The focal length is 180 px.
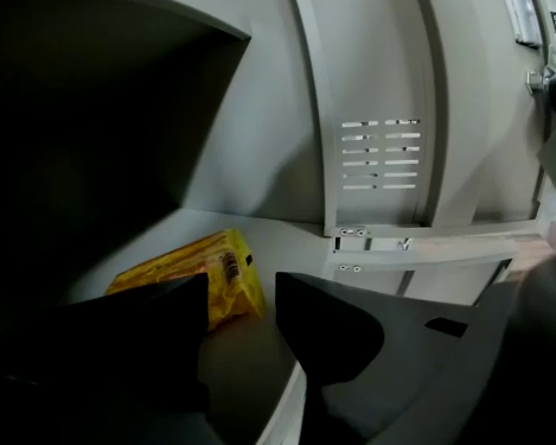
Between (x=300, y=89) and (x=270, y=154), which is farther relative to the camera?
(x=270, y=154)

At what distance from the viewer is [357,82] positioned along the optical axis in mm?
111

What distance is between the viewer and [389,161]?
138 mm

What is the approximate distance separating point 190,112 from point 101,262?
8.72 inches

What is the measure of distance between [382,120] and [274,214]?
14.3 cm

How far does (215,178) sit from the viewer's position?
0.698ft

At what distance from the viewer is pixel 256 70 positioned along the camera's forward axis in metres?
0.126

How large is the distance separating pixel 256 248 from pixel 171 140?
0.188m

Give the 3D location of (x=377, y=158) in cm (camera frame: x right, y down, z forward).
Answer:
(8.5, -5.0, 13.9)

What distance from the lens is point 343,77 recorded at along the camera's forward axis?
0.111m

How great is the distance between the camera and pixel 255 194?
20.5cm

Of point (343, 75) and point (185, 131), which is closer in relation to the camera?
point (343, 75)

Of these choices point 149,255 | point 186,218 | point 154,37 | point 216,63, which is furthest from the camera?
point 186,218

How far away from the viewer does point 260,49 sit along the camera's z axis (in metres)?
0.113

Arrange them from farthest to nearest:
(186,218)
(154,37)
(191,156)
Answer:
1. (186,218)
2. (191,156)
3. (154,37)

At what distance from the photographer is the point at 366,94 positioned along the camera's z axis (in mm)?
114

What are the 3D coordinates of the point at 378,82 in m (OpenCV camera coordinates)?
(0.082, -0.100, 0.106)

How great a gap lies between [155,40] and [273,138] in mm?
137

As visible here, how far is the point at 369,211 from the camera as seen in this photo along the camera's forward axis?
16.7 cm

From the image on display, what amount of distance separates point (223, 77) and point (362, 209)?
18.8 cm

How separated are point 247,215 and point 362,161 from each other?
5.72 inches

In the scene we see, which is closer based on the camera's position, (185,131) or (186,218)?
(185,131)

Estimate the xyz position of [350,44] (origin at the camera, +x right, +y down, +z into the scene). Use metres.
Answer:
(0.063, -0.129, 0.094)
